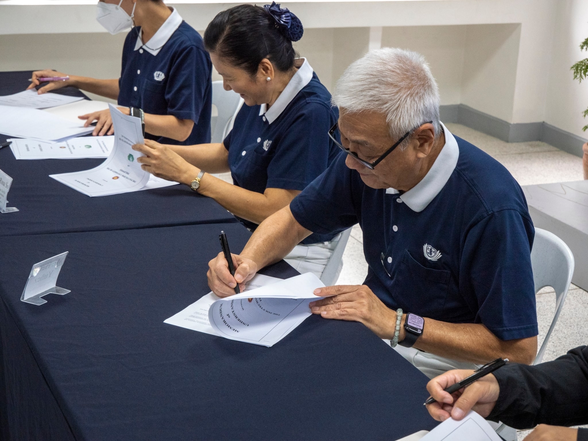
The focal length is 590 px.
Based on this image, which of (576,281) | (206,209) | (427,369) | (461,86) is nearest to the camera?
(427,369)

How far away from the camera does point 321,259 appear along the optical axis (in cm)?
198

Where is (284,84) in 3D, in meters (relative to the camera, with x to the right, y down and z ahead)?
(-0.03, -0.42, 1.83)

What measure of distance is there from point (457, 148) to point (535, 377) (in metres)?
0.50

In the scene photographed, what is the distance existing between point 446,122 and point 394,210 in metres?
4.42

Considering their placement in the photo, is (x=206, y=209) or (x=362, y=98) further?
(x=206, y=209)

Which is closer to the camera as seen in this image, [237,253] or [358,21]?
[237,253]

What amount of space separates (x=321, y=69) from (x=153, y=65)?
2.83 m

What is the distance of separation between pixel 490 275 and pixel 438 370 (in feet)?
1.20

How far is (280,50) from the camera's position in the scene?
1.77 metres

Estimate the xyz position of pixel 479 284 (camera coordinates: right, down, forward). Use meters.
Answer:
(0.38, 0.13, 1.22)

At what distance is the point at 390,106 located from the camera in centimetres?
118

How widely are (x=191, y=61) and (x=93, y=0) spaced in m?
2.00

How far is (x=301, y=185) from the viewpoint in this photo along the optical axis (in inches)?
69.1

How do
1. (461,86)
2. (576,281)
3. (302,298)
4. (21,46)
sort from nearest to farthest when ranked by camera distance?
1. (302,298)
2. (576,281)
3. (21,46)
4. (461,86)

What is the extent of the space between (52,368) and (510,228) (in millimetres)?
894

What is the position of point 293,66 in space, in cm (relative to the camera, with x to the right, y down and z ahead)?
(0, -48, 184)

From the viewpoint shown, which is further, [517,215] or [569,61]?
[569,61]

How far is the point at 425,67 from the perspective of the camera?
1.25 m

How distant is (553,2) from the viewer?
4645mm

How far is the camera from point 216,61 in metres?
1.78

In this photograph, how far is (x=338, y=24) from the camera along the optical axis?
4.36m

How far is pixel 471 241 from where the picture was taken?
1212 mm
